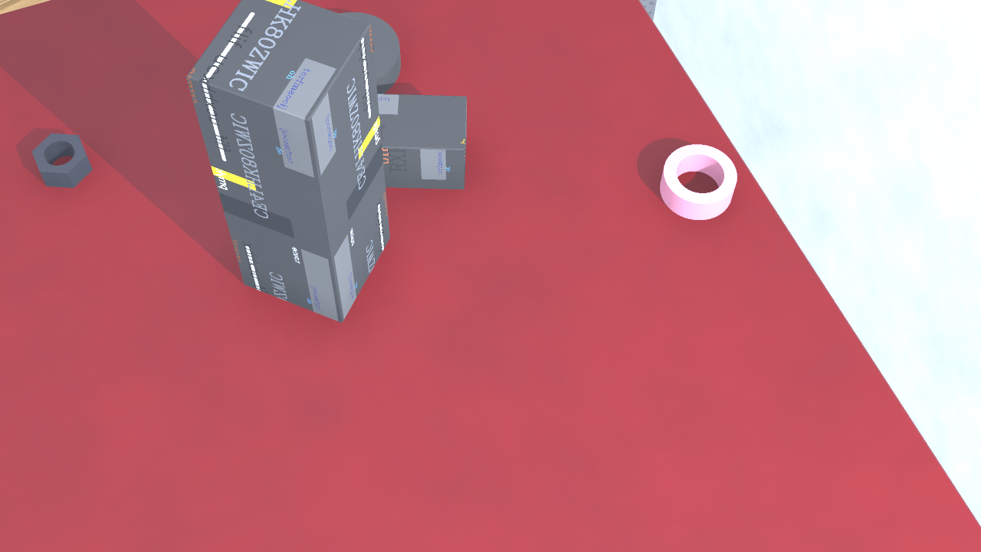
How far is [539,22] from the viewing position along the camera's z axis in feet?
3.132

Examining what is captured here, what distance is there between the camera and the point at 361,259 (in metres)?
0.809

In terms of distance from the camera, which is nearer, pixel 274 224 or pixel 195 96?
pixel 195 96

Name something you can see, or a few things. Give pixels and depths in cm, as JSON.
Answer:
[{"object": "box", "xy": [423, 140], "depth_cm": 83.9}]

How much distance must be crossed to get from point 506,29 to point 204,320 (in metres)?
0.314

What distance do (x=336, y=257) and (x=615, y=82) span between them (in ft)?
0.905

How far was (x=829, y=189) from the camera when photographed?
3.529 feet

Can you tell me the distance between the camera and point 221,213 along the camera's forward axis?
2.825 ft

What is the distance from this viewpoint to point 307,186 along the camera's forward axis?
0.696m

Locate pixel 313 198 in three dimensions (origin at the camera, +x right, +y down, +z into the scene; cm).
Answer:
(-9.7, -4.2, 70.5)

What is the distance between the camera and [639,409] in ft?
2.596

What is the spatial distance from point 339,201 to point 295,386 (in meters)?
0.133

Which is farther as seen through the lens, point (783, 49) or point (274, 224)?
point (783, 49)

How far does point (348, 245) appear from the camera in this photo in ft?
2.539

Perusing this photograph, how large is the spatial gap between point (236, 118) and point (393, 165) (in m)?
0.195

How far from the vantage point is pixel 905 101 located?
929 millimetres

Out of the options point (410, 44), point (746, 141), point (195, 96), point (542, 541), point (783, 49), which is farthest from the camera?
point (746, 141)

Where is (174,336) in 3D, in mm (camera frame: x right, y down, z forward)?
(-199, 38, 812)
